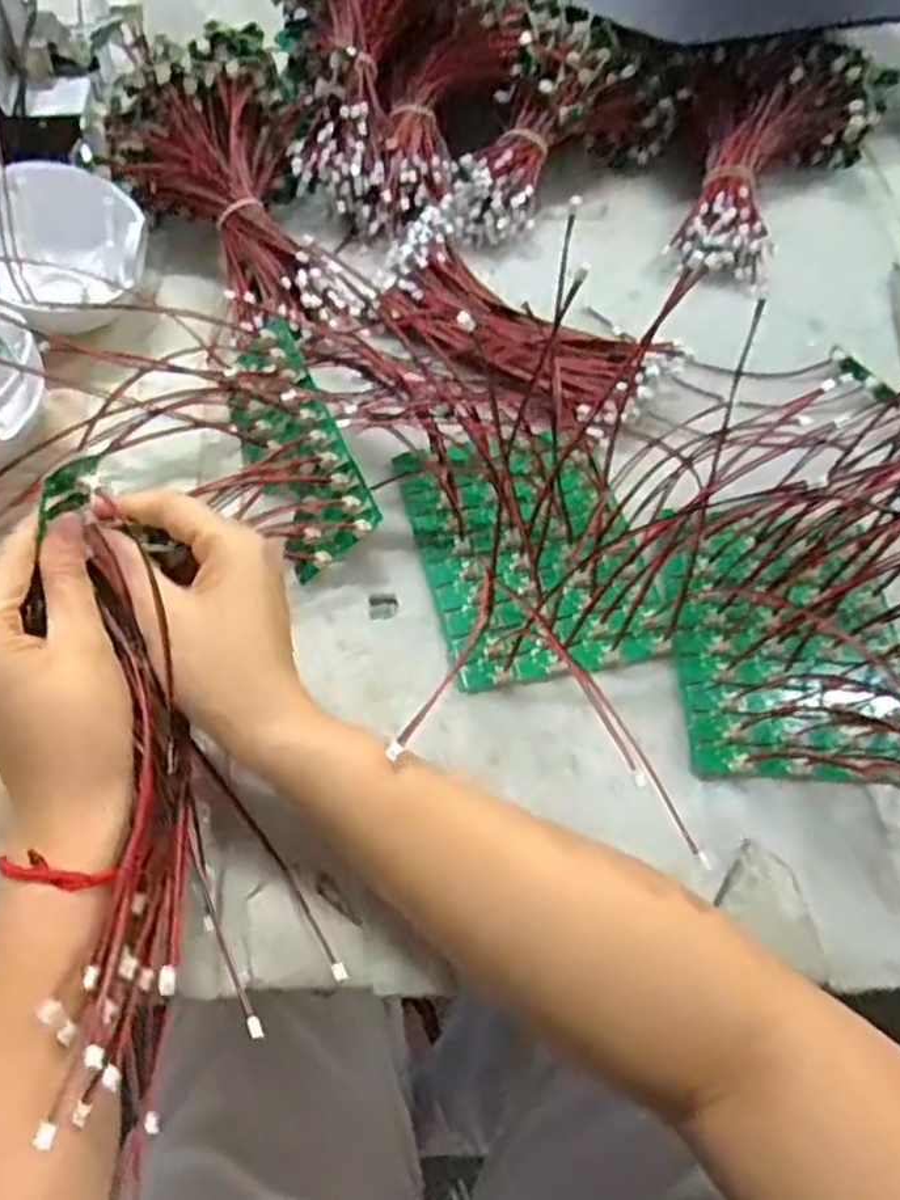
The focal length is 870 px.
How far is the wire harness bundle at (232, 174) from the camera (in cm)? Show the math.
Edges: (171, 41), (295, 328)
Physical span ≈ 21.5 cm
Apparent span = sqrt((295 - 171)^2 + (328 - 41)^2) = 313 px
Depth = focal length * physical span / apparent span = 870 * 21.5 / 313 = 59.8 cm
